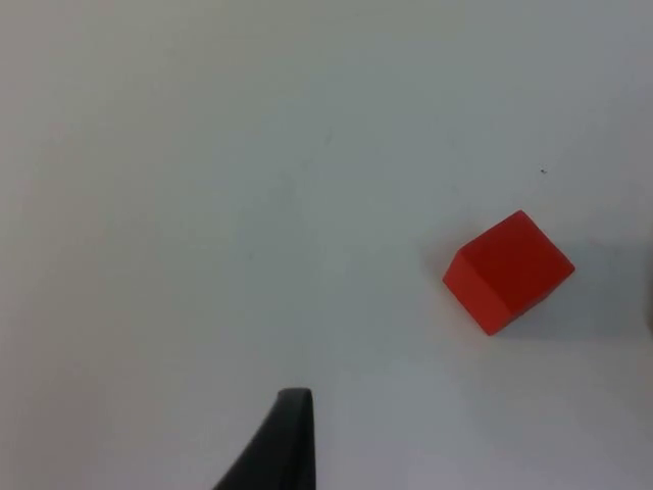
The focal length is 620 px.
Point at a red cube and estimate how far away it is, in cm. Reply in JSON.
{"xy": [508, 271], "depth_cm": 36.0}
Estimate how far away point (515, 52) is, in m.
0.498
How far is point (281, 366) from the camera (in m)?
0.383
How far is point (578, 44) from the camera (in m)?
0.503
